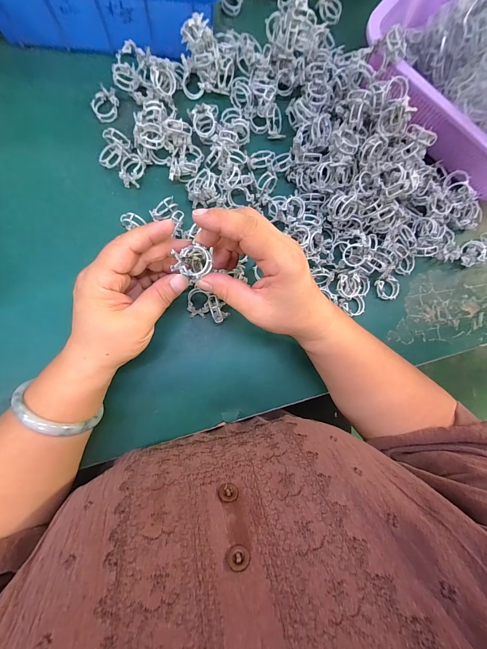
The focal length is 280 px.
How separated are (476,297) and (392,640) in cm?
35.7

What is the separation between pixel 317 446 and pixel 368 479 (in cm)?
4.0

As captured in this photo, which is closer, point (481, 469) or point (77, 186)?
point (481, 469)

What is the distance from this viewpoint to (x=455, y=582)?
13.8cm

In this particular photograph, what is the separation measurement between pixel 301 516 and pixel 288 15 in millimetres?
453

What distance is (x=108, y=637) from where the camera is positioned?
5.06 inches

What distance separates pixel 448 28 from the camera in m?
0.29

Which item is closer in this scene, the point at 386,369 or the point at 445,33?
the point at 386,369

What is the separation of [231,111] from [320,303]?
262mm

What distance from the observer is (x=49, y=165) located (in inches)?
12.00

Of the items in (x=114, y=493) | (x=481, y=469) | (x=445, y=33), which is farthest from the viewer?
(x=445, y=33)

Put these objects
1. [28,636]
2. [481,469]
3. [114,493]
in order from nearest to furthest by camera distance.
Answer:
[28,636] < [114,493] < [481,469]

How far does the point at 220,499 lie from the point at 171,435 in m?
0.12

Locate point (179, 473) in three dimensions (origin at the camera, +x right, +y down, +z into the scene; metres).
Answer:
(-0.046, 0.107, 0.199)

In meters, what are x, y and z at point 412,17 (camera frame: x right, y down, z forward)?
(0.203, -0.368, 0.336)

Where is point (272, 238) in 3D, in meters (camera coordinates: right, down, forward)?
(0.020, -0.059, 0.191)

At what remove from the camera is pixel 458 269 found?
0.35 m

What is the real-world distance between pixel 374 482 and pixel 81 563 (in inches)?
7.23

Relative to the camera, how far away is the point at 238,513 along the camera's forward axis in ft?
0.58

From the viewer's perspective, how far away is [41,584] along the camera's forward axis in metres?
0.15

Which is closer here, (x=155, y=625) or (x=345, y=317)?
(x=155, y=625)

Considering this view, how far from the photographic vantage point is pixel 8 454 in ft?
0.68

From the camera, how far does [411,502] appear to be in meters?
0.17
